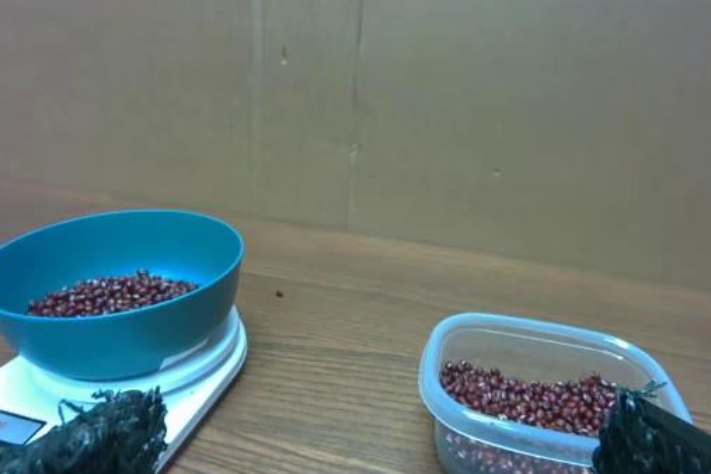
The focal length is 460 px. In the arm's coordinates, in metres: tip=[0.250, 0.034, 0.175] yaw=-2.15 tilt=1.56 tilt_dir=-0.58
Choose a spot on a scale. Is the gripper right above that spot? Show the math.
Scale: at (2, 414)
Spot straight below the gripper: below the picture
Gap right in the picture ~ -0.234 m
Gap up in the picture ~ 0.140 m
Picture right, in the arm's axes = (cos(yaw), sin(yaw)) = (cos(-2.15), sin(-2.15)) = (-0.547, -0.837)
Picture up, in the arm's axes = (-sin(yaw), cos(yaw)) = (0.837, -0.547)
Move = gap right * picture right + gap up * picture up = -0.234 * (-0.547, -0.837) + 0.140 * (0.837, -0.547) = (0.245, 0.119) m
Goal = tip + move = (0.250, 0.034) + (0.245, 0.119) = (0.495, 0.153) m
Distance to move = sqrt(0.245**2 + 0.119**2) = 0.272 m
Lined up (within 0.02 m)? 0.272 >= 0.02, so no
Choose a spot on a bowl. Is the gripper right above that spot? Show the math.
Bowl: at (183, 244)
Spot straight below the gripper: below the picture
Gap right in the picture ~ -0.176 m
Gap up in the picture ~ 0.290 m
Picture right, in the arm's axes = (cos(yaw), sin(yaw)) = (cos(-2.15), sin(-2.15)) = (-0.547, -0.837)
Picture up, in the arm's axes = (-sin(yaw), cos(yaw)) = (0.837, -0.547)
Move = gap right * picture right + gap up * picture up = -0.176 * (-0.547, -0.837) + 0.290 * (0.837, -0.547) = (0.339, -0.011) m
Goal = tip + move = (0.250, 0.034) + (0.339, -0.011) = (0.589, 0.023) m
Distance to move = sqrt(0.339**2 + (-0.011)**2) = 0.339 m
Lined up (within 0.02 m)? 0.339 >= 0.02, so no
